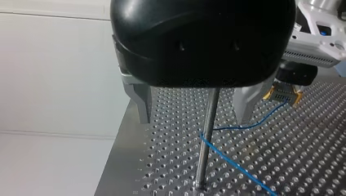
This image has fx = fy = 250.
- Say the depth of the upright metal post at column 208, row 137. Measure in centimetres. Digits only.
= 29.2
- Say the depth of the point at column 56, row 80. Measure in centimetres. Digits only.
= 128.4
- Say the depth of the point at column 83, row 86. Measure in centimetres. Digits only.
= 130.4
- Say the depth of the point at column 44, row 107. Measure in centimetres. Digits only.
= 136.8
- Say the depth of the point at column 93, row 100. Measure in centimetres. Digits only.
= 135.3
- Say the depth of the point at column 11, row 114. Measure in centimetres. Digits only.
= 139.2
